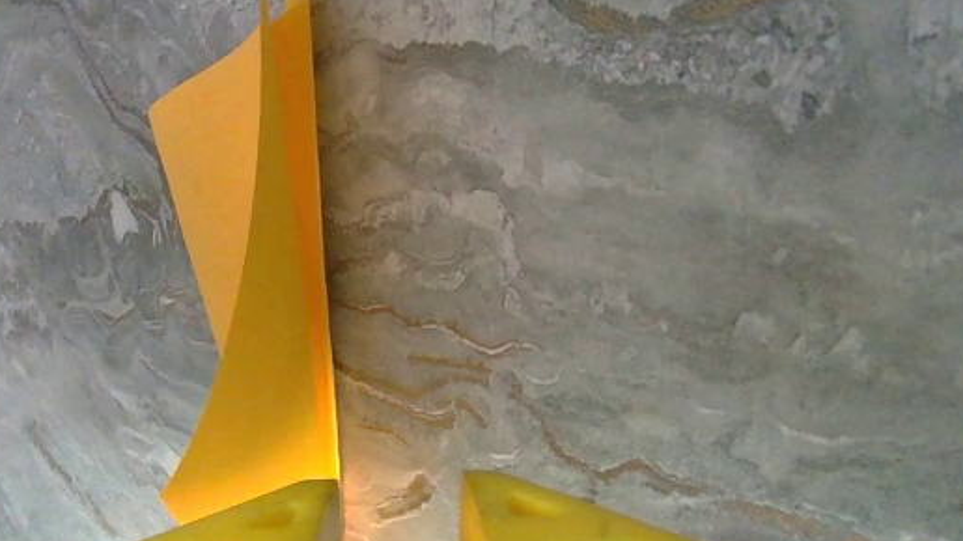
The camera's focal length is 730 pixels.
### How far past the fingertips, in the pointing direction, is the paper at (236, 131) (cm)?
About 11.0 centimetres.

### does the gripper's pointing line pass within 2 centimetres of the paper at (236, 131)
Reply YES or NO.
NO.

